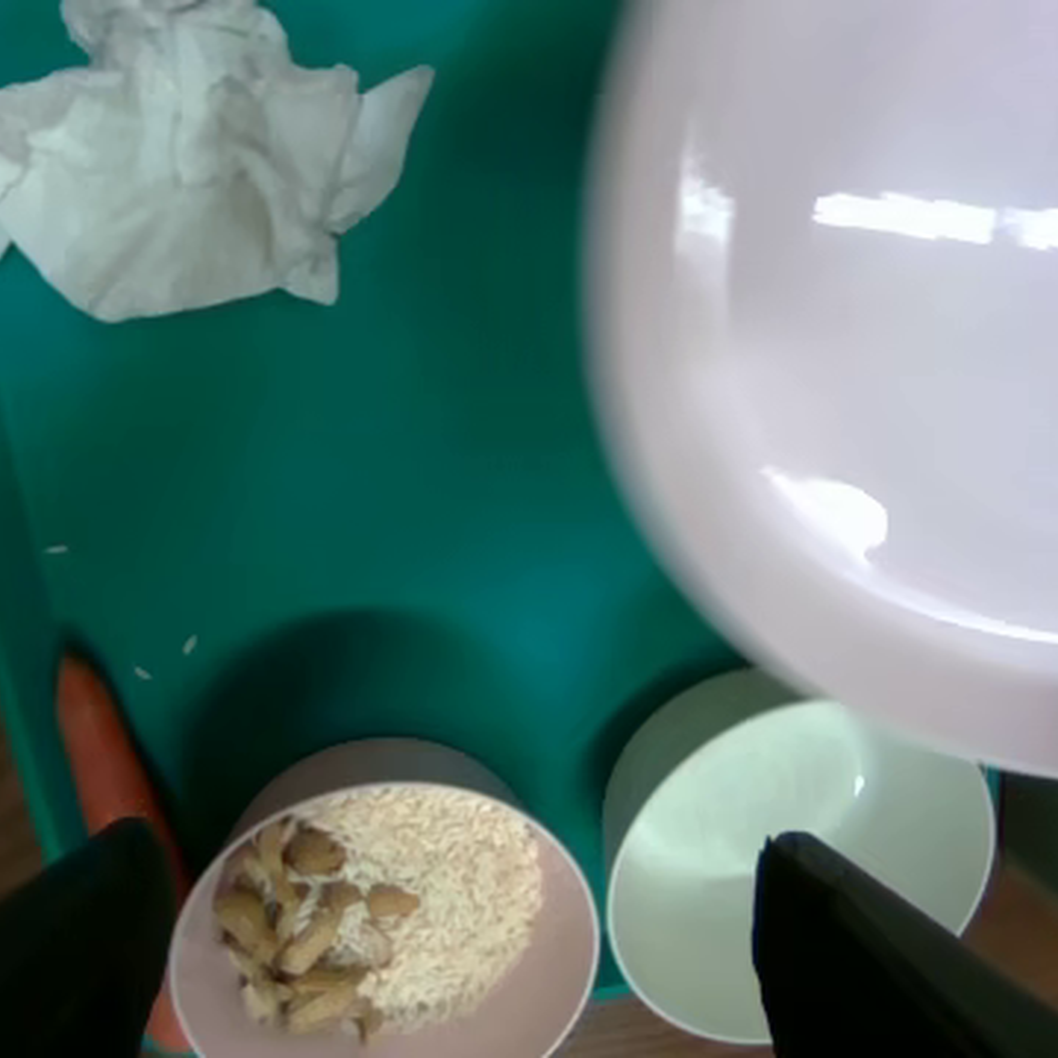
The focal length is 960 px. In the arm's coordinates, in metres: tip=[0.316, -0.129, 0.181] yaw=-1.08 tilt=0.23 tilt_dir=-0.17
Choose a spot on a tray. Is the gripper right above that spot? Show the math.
Tray: pixel (277, 486)
Going straight down, the gripper lands at: (372, 475)
Gap right in the picture ≈ -0.026 m
Gap up in the picture ≈ -0.003 m
Picture right, in the arm's axes = (cos(yaw), sin(yaw)) = (cos(-1.08), sin(-1.08)) = (0.471, -0.882)
Picture up, in the arm's axes = (-sin(yaw), cos(yaw)) = (0.882, 0.471)
Move = gap right × picture right + gap up × picture up = -0.026 × (0.471, -0.882) + (-0.003) × (0.882, 0.471) = (-0.015, 0.022) m
Goal = tip + move = (0.316, -0.129) + (-0.015, 0.022) = (0.301, -0.107) m
Length of the move = √((-0.015)² + 0.022²) = 0.027 m
Lined up (within 0.02 m)? 0.027 ≥ 0.02, so no
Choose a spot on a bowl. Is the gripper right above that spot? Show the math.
Bowl: pixel (747, 765)
Going straight down, the gripper lands at: (372, 475)
Gap right in the picture ≈ 0.116 m
Gap up in the picture ≈ -0.094 m
Picture right, in the arm's axes = (cos(yaw), sin(yaw)) = (cos(-1.08), sin(-1.08)) = (0.471, -0.882)
Picture up, in the arm's axes = (-sin(yaw), cos(yaw)) = (0.882, 0.471)
Move = gap right × picture right + gap up × picture up = 0.116 × (0.471, -0.882) + (-0.094) × (0.882, 0.471) = (-0.028, -0.147) m
Goal = tip + move = (0.316, -0.129) + (-0.028, -0.147) = (0.288, -0.276) m
Length of the move = √((-0.028)² + (-0.147)²) = 0.150 m
Lined up (within 0.02 m)? 0.150 ≥ 0.02, so no
